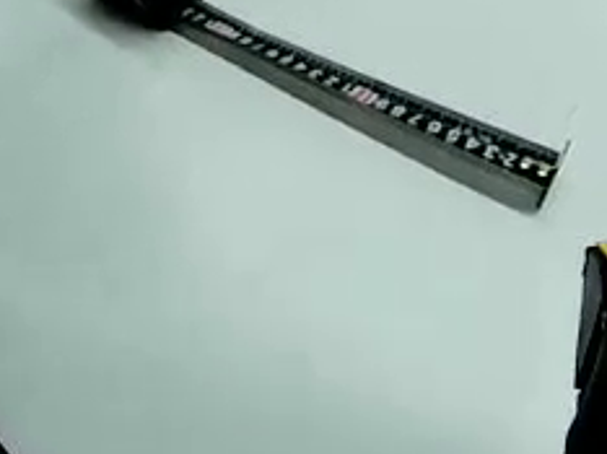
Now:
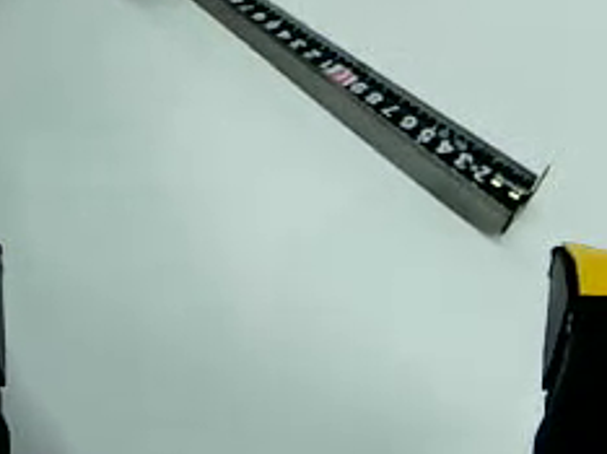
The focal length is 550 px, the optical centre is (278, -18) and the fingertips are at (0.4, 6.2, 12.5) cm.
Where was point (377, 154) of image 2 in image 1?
[409, 160]
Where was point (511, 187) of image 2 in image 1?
[539, 166]
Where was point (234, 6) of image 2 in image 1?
[245, 47]
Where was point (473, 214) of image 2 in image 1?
[507, 197]
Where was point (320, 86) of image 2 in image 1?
[343, 108]
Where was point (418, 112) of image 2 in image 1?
[441, 117]
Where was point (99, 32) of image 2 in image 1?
[107, 89]
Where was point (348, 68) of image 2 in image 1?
[368, 88]
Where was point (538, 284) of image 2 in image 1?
[573, 282]
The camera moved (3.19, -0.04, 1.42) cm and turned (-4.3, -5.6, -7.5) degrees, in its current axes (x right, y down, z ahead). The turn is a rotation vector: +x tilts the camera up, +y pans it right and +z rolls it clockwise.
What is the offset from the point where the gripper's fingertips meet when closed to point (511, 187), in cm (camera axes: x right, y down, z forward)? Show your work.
Same point in image 1: (539, 166)
Lens distortion: too large to triangulate
Estimated depth ≈ 19.2 cm
Right of the camera ≈ 9.2 cm
Down from the camera ≈ 8.1 cm
Offset = (right, down, depth) - fingertips = (9.2, 8.1, 19.2) - (0.4, 6.2, 12.5) = (8.8, 1.9, 6.7) cm
Would closing now pinch that exact spot? no
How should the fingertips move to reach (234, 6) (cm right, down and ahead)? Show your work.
Same point in image 1: (245, 47)
Lens distortion: small
With the camera's turn undone = (245, 47) rotated by (4.3, 5.6, 7.5) degrees = (293, 4)
Shift in x = 293 - 234 = 59 px
Pixels from centre = 293 - 278 = 15 px
Depth = (focal length · move right - pixels from centre · move ahead) / shift = (550 · 3.19 - 15 · 1.42) / 59 = (1754.5 - 21.3) / 59 = 1733.2 / 59 = 29.4 cm
Right of the camera = (x - centre x) · depth / focal length = (234 - 278) · 29.4 / 550 = -2.4 cm
Down from the camera = (y - centre y) · depth / focal length = (6 - (-18)) · 29.4 / 550 = 1.3 cm
Offset = (right, down, depth) - fingertips = (-2.4, 1.3, 29.4) - (0.4, 6.2, 12.5) = (-2.8, -4.9, 16.9) cm
Would closing now pinch that exact spot? no
